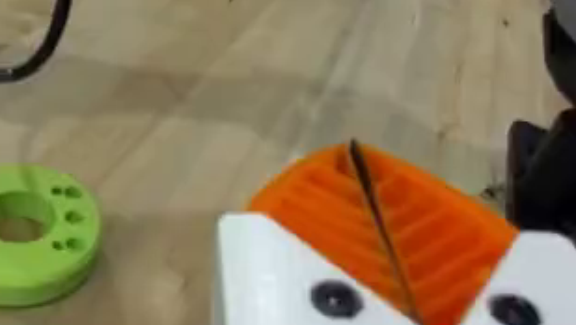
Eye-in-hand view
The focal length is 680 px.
Input: How much distance separates the camera from pixel (179, 281)?
[1] 14.2 inches
[2] 8.6 inches
Output: 1
Input: How much distance separates the camera from pixel (342, 249)?
[1] 8.4 inches
[2] 3.2 inches
[3] 5.2 inches
Output: 3
Input: How much distance separates the camera from pixel (213, 167)?
[1] 17.5 inches
[2] 67.6 inches
[3] 34.4 inches
Output: 1
Input: How much distance separates the camera from pixel (12, 56)?
[1] 33.0 inches
[2] 18.8 inches
Output: 2
Input: How much distance separates the camera from pixel (289, 157)?
[1] 10.4 inches
[2] 5.7 inches
[3] 34.8 inches
[4] 19.0 inches
Output: 4
Input: How much distance separates the camera from pixel (146, 107)?
[1] 18.7 inches
[2] 70.1 inches
[3] 36.3 inches
[4] 9.7 inches
Output: 1
Input: Give the 3D distance separating pixel (107, 320) and pixel (179, 281).
[1] 1.9 inches
[2] 2.6 inches
Output: 1
Input: Tell me how far into the scene pixel (107, 320) sits, measured from the camera.
[1] 25.6 inches
[2] 3.3 inches
[3] 6.5 inches
[4] 12.9 inches
Output: 4
